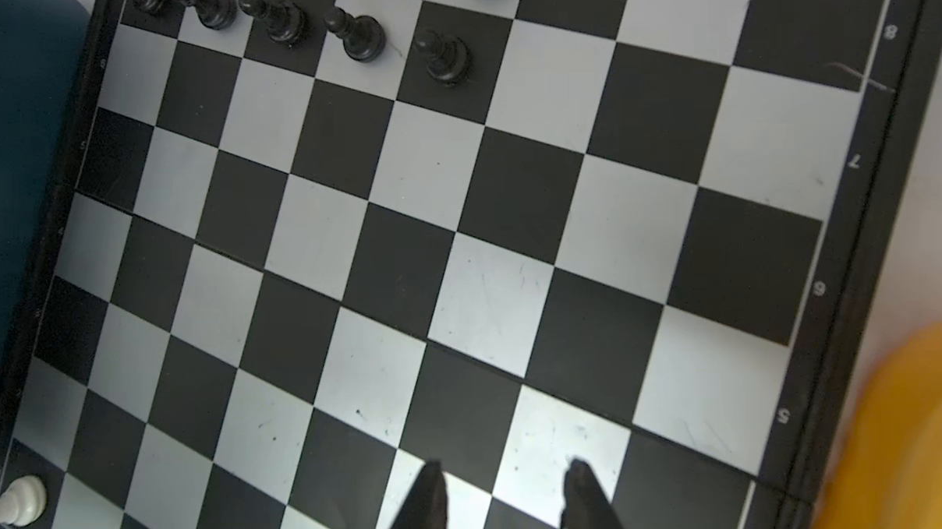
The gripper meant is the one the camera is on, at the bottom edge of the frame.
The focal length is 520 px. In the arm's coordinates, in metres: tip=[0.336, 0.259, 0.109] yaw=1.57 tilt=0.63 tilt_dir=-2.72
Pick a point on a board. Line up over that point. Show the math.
Board: pixel (360, 270)
Where the gripper would land: (563, 385)
Gap right in the picture ≈ -0.073 m
Gap up in the picture ≈ 0.034 m
Picture right, in the arm's axes = (cos(yaw), sin(yaw)) = (cos(1.57), sin(1.57)) = (0.001, 1.000)
Picture up, in the arm's axes = (-sin(yaw), cos(yaw)) = (-1.000, 0.001)
Move = gap right × picture right + gap up × picture up = -0.073 × (0.001, 1.000) + 0.034 × (-1.000, 0.001) = (-0.034, -0.073) m
Target = tip + move = (0.336, 0.259) + (-0.034, -0.073) = (0.302, 0.186) m
Length of the move = √((-0.034)² + (-0.073)²) = 0.081 m
Already lined up (within 0.02 m)? 0.081 ≥ 0.02, so no
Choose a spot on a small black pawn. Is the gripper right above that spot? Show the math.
Small black pawn: pixel (215, 8)
Where the gripper would land: (563, 385)
Gap right in the picture ≈ -0.133 m
Gap up in the picture ≈ 0.130 m
Picture right, in the arm's axes = (cos(yaw), sin(yaw)) = (cos(1.57), sin(1.57)) = (0.001, 1.000)
Picture up, in the arm's axes = (-sin(yaw), cos(yaw)) = (-1.000, 0.001)
Move = gap right × picture right + gap up × picture up = -0.133 × (0.001, 1.000) + 0.130 × (-1.000, 0.001) = (-0.130, -0.133) m
Target = tip + move = (0.336, 0.259) + (-0.130, -0.133) = (0.206, 0.126) m
Length of the move = √((-0.130)² + (-0.133)²) = 0.186 m
Lined up (within 0.02 m)? 0.186 ≥ 0.02, so no
